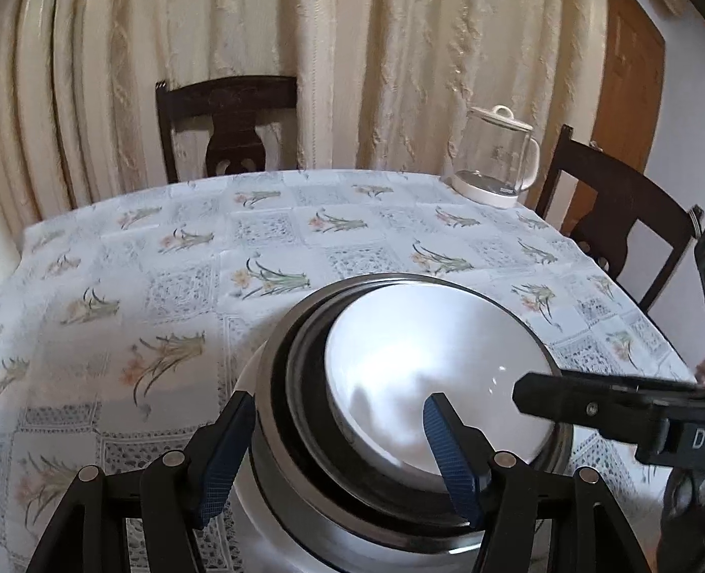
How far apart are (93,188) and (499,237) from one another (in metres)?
0.94

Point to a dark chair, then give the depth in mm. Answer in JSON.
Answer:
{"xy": [230, 122], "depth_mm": 675}

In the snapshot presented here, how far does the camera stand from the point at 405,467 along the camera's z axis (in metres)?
0.09

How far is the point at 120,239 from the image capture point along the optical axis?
1.164 ft

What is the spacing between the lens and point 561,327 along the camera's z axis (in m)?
0.30

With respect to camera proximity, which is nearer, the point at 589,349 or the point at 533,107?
the point at 589,349

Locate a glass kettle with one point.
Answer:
(497,157)

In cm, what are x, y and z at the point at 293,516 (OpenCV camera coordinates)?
(-2.2, 8.9, 9.6)

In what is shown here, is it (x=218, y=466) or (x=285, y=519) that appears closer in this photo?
(x=218, y=466)

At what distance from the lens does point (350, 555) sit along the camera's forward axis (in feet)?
0.28

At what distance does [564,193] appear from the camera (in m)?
1.02

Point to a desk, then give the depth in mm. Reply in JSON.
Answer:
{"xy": [285, 234], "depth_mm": 383}

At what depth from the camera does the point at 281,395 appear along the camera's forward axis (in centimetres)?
12.4

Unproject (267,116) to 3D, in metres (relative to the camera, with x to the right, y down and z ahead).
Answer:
(-0.219, -0.461, 0.731)

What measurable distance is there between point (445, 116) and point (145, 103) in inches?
32.11

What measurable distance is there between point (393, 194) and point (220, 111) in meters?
0.50

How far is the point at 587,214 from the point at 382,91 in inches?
22.90

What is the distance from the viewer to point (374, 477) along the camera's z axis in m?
0.10

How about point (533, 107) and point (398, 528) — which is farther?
point (533, 107)

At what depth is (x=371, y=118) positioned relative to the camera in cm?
74.8
